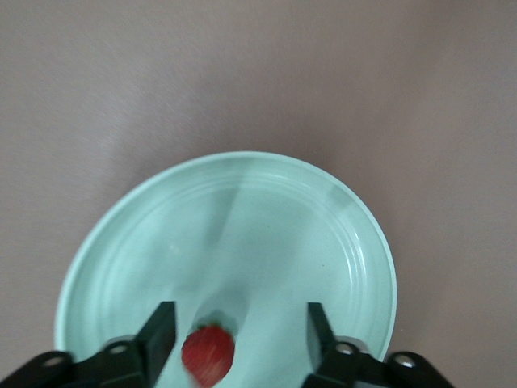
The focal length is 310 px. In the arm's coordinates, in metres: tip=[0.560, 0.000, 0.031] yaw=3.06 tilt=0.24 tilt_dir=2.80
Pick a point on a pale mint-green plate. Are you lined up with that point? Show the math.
Pale mint-green plate: at (243, 238)
Going straight down, the gripper lands at: (232, 289)
Error right in the image ≈ 0.008 m
Error up in the image ≈ 0.032 m
Image right, in the arm's axes = (cos(yaw), sin(yaw)) = (cos(3.06), sin(3.06)) = (-0.997, 0.082)
Image up, in the arm's axes = (-sin(yaw), cos(yaw)) = (-0.082, -0.997)
Move = error right * image right + error up * image up = 0.008 * (-0.997, 0.082) + 0.032 * (-0.082, -0.997) = (-0.011, -0.031) m
Target = tip + move = (0.560, 0.000) + (-0.011, -0.031) = (0.549, -0.031) m
Distance to move = sqrt((-0.011)^2 + (-0.031)^2) = 0.033 m
Lined up (within 0.02 m)? 0.033 >= 0.02, so no
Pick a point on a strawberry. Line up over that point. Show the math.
Strawberry: at (208, 347)
Going straight down, the gripper lands at: (232, 289)
Error right in the image ≈ -0.017 m
Error up in the image ≈ -0.021 m
Image right, in the arm's axes = (cos(yaw), sin(yaw)) = (cos(3.06), sin(3.06)) = (-0.997, 0.082)
Image up, in the arm's axes = (-sin(yaw), cos(yaw)) = (-0.082, -0.997)
Move = error right * image right + error up * image up = -0.017 * (-0.997, 0.082) + (-0.021) * (-0.082, -0.997) = (0.019, 0.020) m
Target = tip + move = (0.560, 0.000) + (0.019, 0.020) = (0.579, 0.020) m
Distance to move = sqrt(0.019^2 + 0.020^2) = 0.028 m
Lined up already (within 0.02 m)? 0.028 >= 0.02, so no
